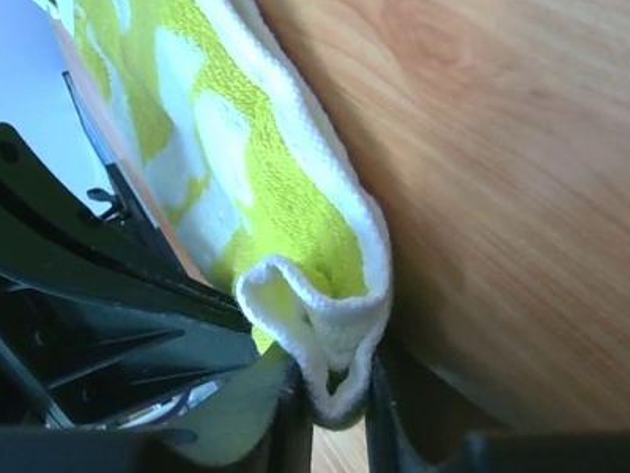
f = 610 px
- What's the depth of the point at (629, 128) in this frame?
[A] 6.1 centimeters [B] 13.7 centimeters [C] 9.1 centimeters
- A
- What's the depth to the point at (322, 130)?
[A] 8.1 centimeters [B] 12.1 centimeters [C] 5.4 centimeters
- B
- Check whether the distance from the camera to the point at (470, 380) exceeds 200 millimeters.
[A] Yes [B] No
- B
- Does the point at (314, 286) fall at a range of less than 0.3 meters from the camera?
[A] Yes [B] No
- A
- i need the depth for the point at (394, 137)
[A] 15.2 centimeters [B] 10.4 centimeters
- B
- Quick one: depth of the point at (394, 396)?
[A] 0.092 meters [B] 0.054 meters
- A
